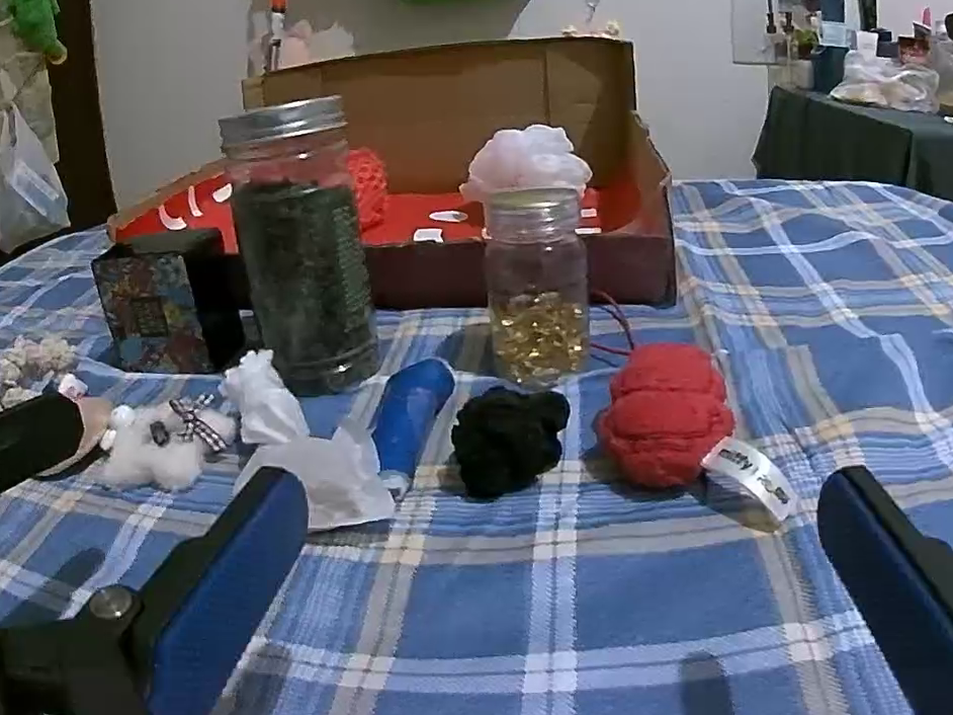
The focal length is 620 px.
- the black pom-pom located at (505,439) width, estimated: 3.5 centimeters
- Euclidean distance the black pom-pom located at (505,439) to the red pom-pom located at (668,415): 5.2 centimeters
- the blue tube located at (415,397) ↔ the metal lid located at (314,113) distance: 11.8 centimeters
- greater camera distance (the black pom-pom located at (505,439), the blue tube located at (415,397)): The blue tube
